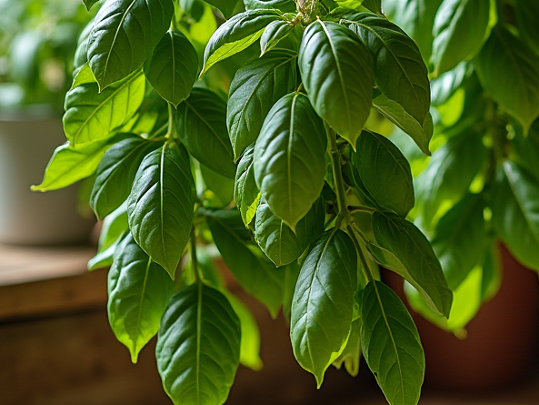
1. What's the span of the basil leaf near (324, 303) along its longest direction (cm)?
8 cm
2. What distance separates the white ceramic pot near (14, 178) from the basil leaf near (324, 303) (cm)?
48 cm
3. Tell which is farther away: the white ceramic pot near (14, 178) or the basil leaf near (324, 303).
the white ceramic pot
